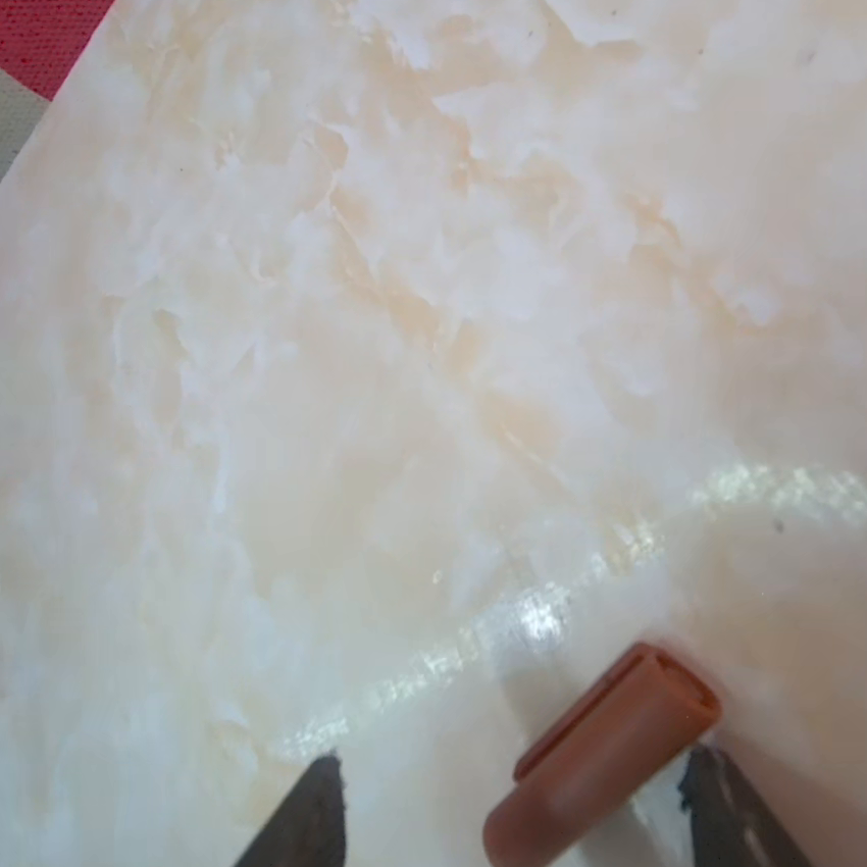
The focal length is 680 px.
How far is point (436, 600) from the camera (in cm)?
12.9
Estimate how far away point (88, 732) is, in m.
0.185
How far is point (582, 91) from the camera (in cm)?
12.6
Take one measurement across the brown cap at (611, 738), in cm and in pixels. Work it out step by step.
Actual size ≈ 4.3 cm
Edges: (486, 848), (689, 670)
Size in pixels = √((689 - 486)² + (848 - 670)²) = 270 px
